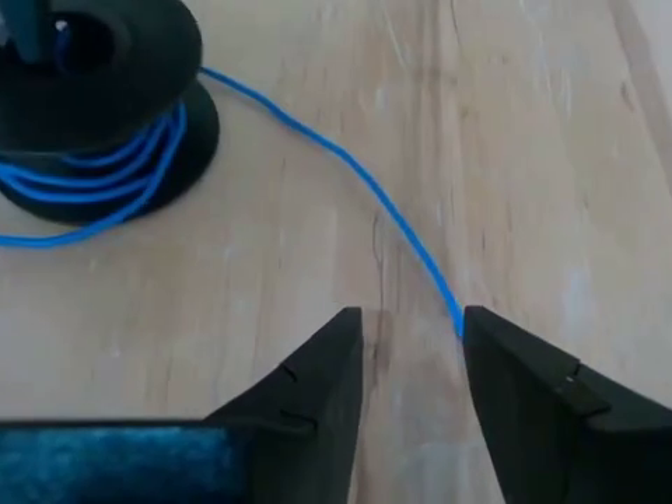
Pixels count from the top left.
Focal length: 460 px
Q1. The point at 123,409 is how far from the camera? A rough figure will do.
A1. 111 mm

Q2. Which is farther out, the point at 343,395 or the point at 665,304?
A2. The point at 665,304

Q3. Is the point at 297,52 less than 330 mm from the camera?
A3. Yes

